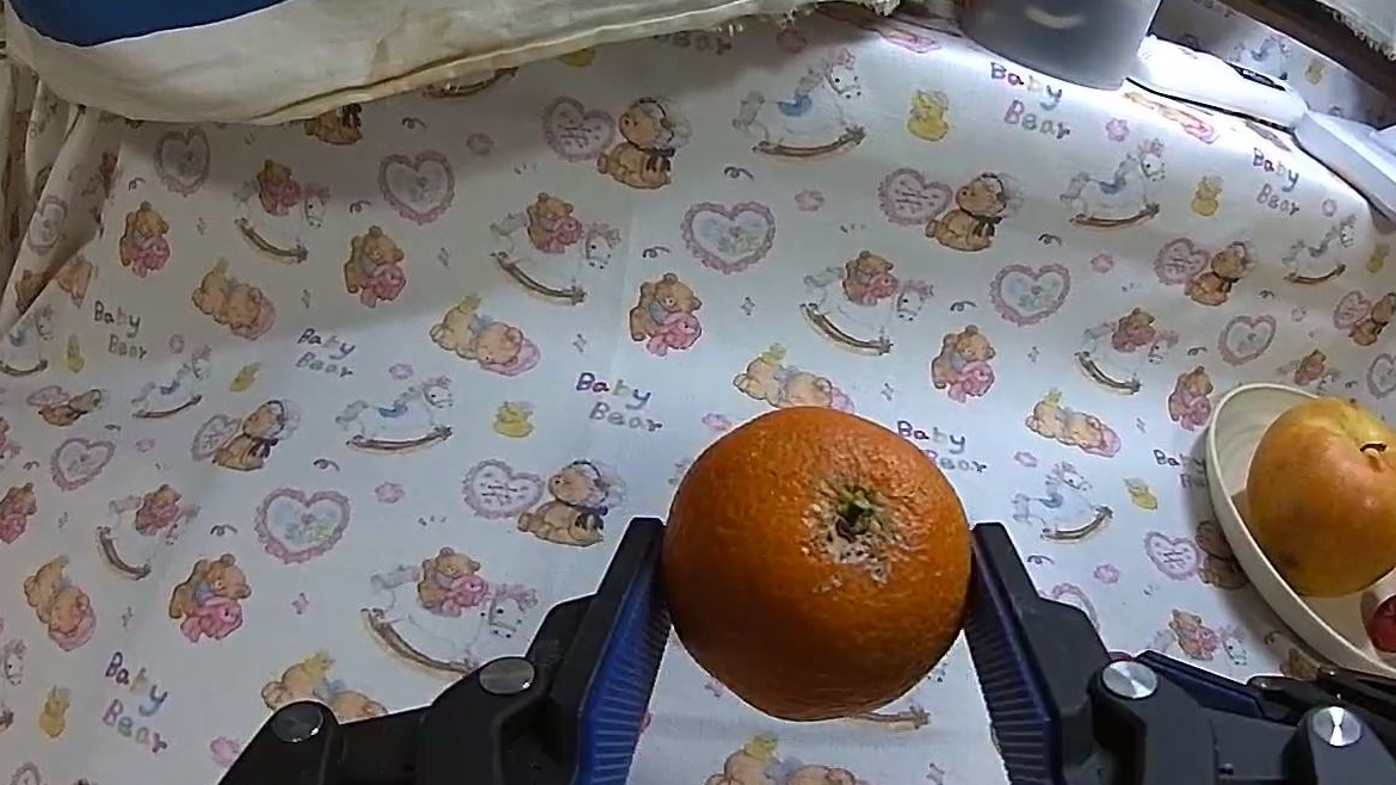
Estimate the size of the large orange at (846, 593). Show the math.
True size ~ 4.7 cm
Opposite edges: (704, 451), (925, 672)
Apparent size = sqrt((925 - 704)**2 + (672 - 451)**2) = 313 px
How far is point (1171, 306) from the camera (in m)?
0.318
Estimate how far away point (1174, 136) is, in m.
0.268
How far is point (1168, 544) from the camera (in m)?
0.279
